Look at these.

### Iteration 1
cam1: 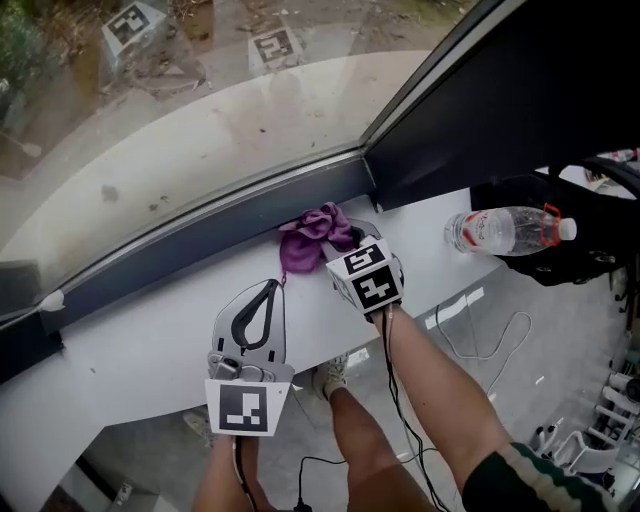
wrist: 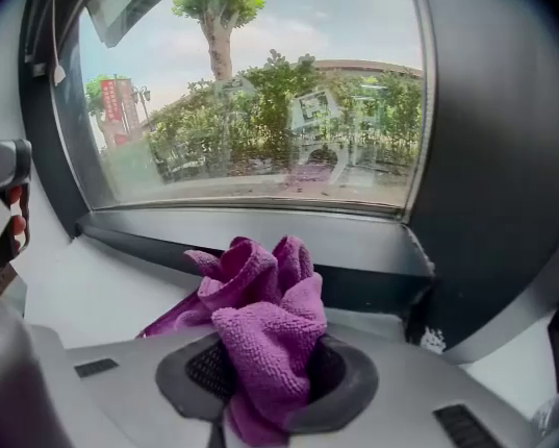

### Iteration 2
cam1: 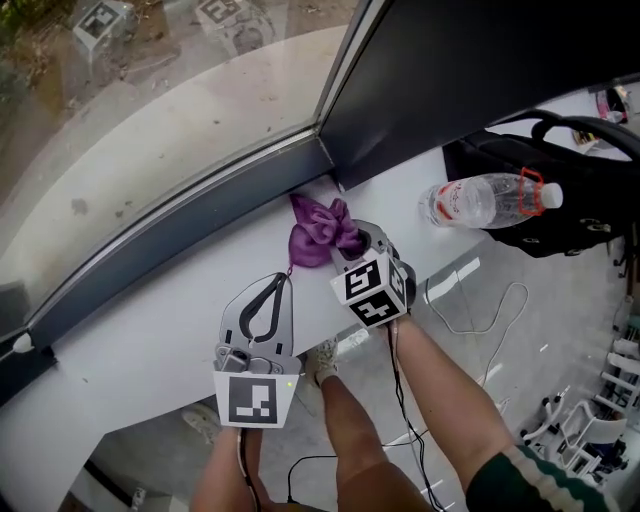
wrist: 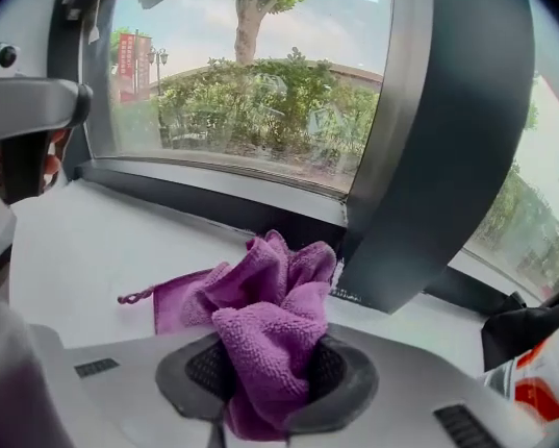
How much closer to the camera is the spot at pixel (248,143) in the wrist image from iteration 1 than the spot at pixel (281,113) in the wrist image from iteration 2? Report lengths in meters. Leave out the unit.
0.031

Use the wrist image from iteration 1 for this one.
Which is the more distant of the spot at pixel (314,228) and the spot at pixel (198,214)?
spot at pixel (198,214)

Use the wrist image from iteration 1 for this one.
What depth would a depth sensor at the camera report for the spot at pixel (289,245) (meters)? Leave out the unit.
0.101

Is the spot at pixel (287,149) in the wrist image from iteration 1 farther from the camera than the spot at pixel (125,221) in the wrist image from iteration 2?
Nope

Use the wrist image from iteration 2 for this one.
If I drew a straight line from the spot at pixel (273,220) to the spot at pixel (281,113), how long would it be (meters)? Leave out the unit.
0.148

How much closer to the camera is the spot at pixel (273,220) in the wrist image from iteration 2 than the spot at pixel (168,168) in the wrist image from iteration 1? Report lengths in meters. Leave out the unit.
0.036

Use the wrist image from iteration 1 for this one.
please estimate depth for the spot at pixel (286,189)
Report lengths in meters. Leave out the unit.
0.173

